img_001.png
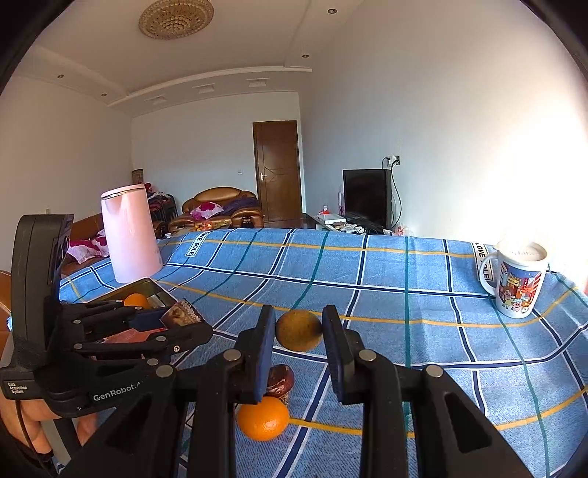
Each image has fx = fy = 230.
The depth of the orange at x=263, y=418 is 12.7 cm.
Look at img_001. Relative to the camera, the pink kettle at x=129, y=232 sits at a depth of 39.7 cm.
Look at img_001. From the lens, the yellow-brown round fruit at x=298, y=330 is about 11.3 cm away.
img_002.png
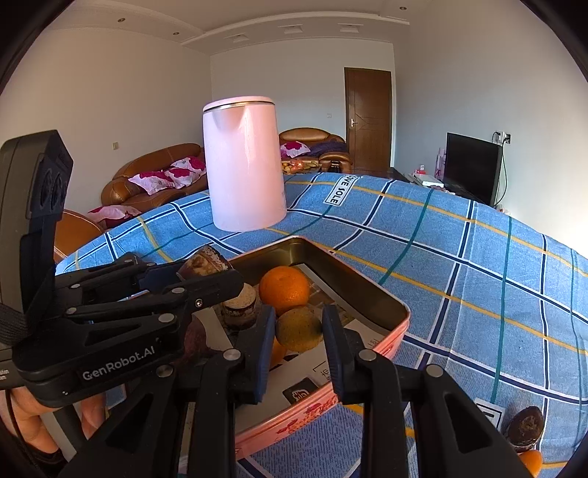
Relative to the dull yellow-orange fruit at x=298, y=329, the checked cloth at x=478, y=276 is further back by 11.0 cm.
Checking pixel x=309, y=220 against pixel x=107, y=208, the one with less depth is pixel x=309, y=220.
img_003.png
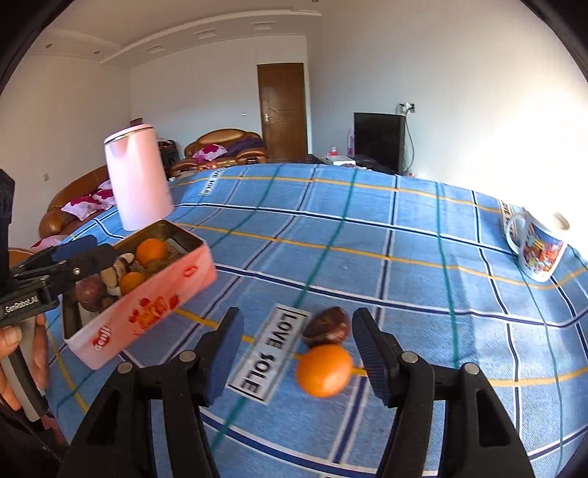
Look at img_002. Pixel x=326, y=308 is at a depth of 11.2 cm.
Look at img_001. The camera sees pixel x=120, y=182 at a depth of 309.7 cm.
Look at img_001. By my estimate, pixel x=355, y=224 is 198.5 cm from the camera.
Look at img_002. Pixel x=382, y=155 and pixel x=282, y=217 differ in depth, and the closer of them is pixel x=282, y=217.
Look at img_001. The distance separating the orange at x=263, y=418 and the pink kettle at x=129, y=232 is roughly 46.6 cm.
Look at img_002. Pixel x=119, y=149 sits 196.2 cm from the camera.
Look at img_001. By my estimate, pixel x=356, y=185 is 188.4 cm from the camera.
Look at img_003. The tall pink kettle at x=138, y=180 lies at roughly 35.6 cm from the camera.
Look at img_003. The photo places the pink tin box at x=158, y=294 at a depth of 19.2 cm.
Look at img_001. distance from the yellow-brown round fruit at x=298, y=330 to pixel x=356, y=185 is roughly 195.2 cm
